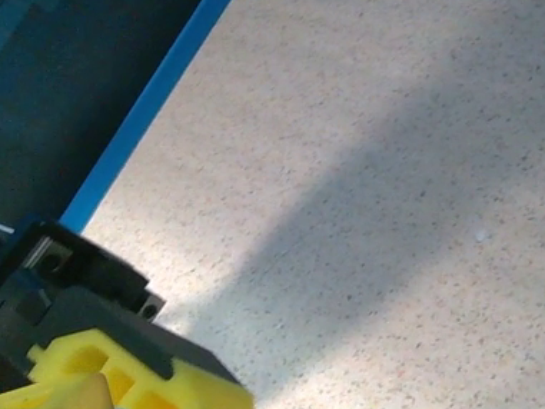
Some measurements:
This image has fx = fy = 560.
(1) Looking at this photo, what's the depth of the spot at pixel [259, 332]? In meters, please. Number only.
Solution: 0.500
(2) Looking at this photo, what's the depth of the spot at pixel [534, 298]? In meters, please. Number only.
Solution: 0.376
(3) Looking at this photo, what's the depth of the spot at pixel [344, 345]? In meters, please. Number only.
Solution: 0.448
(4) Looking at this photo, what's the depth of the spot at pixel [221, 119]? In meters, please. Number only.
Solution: 0.652
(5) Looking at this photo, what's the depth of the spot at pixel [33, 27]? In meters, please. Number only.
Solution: 0.674
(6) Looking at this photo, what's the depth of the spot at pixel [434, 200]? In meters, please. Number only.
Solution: 0.452
